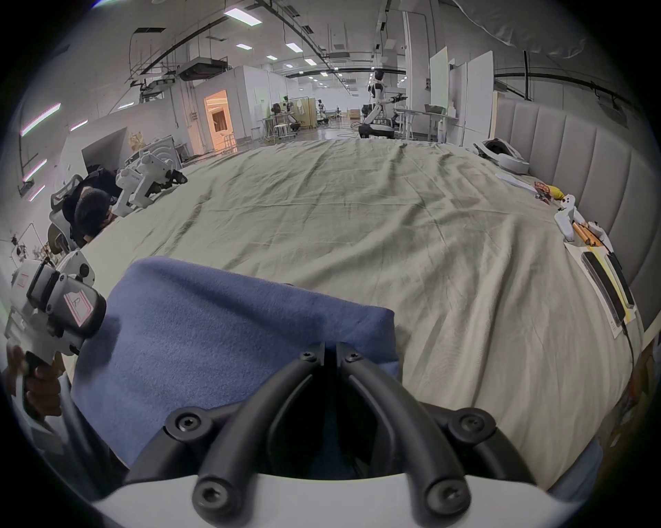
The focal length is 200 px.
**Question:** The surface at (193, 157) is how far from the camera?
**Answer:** 5.09 m

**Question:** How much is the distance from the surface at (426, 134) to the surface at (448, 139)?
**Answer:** 1.14 m

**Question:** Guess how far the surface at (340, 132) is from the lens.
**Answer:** 4.41 m

